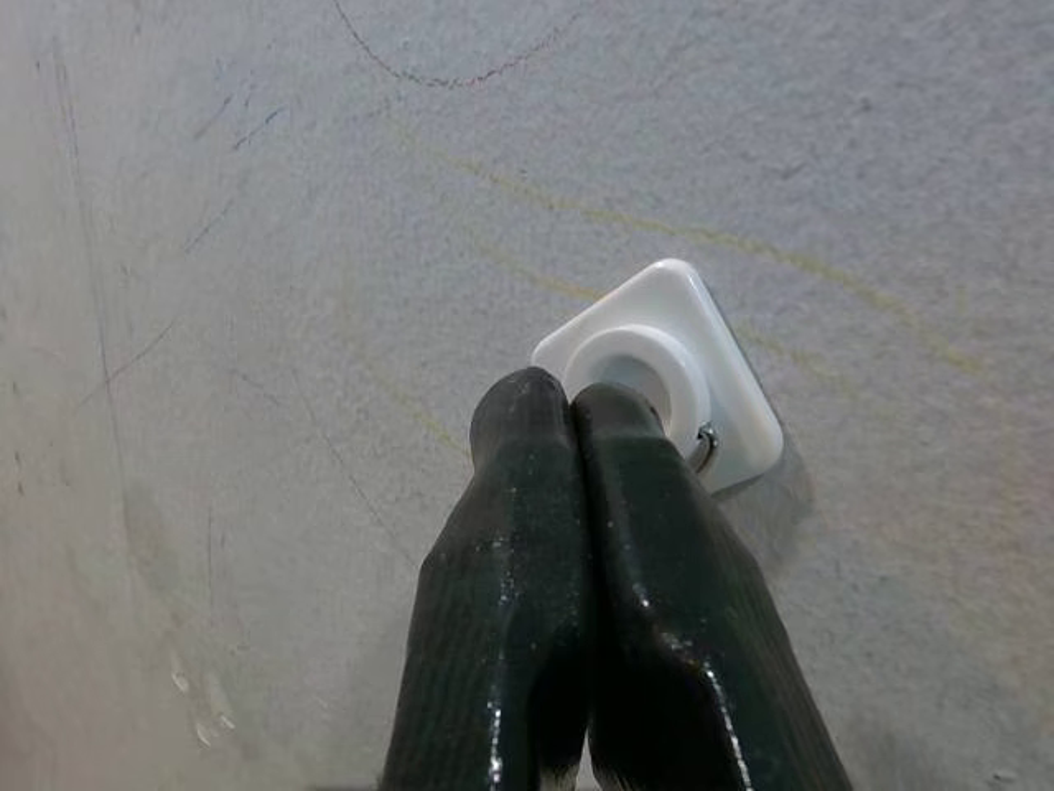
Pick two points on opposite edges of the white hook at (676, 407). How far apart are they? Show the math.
Physical size ≈ 4.5 cm
Edge pixels: (601, 299), (731, 486)
Apparent size = √((731 − 601)² + (486 − 299)²) = 228 px
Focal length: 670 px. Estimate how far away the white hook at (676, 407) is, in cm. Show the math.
Distance = focal length × physical size ÷ apparent size = 670 × 4.5 ÷ 228 = 13.2 cm
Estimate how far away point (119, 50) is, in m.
0.26
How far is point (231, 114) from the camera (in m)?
0.22
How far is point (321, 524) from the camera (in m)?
0.23
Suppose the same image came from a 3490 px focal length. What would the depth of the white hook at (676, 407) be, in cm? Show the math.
Distance = focal length × physical size ÷ apparent size = 3490 × 4.5 ÷ 228 = 68.9 cm
